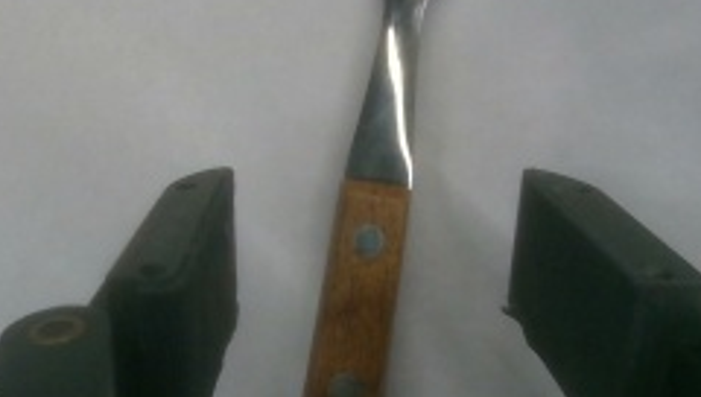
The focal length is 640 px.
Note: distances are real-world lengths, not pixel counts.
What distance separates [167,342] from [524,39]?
0.315 feet

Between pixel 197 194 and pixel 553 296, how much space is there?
0.05 metres

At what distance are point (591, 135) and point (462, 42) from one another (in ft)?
0.10

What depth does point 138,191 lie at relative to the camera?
13.2 cm

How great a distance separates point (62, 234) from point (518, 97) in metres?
0.10

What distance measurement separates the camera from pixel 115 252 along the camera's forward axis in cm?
13.1

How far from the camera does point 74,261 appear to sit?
132 millimetres

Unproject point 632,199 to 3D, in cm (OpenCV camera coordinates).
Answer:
(5.5, 0.0, 12.7)

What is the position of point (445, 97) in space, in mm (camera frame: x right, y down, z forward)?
(19, -21, 131)

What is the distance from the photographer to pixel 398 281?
12.0cm

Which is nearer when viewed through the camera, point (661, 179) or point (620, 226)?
point (620, 226)

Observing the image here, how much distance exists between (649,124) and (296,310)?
0.08 metres

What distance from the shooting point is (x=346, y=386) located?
116 mm

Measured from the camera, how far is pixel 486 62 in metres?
0.13

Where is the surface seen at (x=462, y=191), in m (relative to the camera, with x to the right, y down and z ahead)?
(0.022, -0.002, 0.129)

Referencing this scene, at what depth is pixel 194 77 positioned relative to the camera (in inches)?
5.24

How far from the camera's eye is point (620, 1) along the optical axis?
0.13 meters

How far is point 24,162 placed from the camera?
0.13 metres

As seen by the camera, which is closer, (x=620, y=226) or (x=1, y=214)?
(x=620, y=226)

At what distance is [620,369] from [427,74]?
0.07m

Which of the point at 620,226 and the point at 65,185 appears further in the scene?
the point at 65,185
